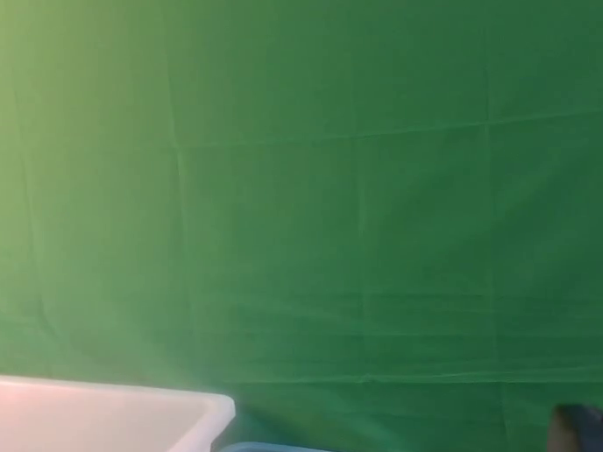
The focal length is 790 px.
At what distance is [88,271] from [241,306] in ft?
0.603

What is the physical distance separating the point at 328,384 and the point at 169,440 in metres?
0.179

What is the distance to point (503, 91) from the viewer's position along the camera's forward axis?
732 mm

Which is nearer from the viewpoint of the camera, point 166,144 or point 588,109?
point 588,109

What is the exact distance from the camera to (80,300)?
91.1 cm

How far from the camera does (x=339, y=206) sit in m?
0.799

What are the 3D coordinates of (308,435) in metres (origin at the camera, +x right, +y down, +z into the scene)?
(0.008, 0.225, 0.846)

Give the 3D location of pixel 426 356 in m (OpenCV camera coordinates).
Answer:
(0.126, 0.132, 0.794)

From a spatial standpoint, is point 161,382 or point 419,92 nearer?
point 419,92

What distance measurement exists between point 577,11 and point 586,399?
1.195 feet

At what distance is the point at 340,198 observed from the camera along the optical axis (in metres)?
0.798

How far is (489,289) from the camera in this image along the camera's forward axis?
30.09 inches

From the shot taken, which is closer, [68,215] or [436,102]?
[436,102]

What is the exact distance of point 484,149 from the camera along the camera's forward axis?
74.6 cm

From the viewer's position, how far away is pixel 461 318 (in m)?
0.778

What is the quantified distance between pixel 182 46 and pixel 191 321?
290mm

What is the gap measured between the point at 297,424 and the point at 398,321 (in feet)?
0.533

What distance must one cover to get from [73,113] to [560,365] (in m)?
0.572

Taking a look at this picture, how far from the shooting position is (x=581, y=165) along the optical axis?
720 mm

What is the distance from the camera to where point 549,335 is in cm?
75.3

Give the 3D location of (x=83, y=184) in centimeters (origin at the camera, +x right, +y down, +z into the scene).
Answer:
(-23.7, -4.5, 88.9)
